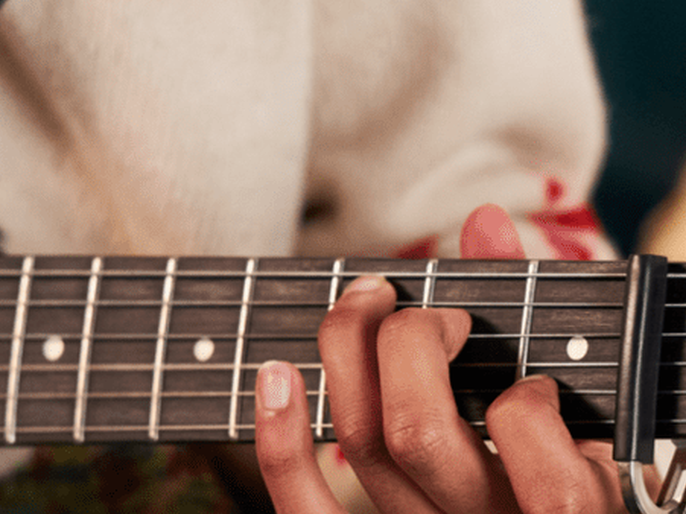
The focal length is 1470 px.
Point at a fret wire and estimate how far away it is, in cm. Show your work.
Location: (17, 352)
Edges: (8, 441), (28, 257)
Apparent span = √((28 - 8)² + (441 - 257)²) = 185 px
Real span ≈ 4.9 cm
Distance from the camera = focal length · real span / apparent span = 1470 · 4.9 / 185 = 38.9 cm
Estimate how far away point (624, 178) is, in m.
0.493
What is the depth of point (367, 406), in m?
0.330
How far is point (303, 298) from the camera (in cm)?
35.4
